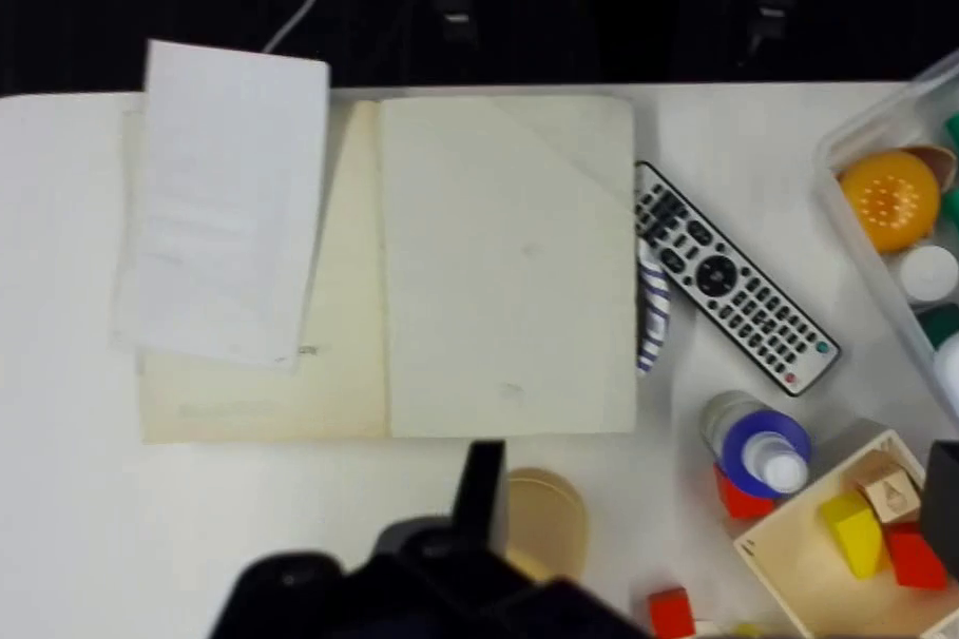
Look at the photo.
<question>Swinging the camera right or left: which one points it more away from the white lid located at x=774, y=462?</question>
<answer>left</answer>
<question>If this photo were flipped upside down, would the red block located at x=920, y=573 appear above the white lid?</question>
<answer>yes</answer>
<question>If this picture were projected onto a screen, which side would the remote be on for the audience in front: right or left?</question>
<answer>right</answer>
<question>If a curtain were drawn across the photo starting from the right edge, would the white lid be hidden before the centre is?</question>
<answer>yes</answer>
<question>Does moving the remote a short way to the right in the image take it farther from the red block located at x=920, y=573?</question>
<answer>no</answer>
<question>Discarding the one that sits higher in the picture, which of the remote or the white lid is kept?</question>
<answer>the white lid</answer>
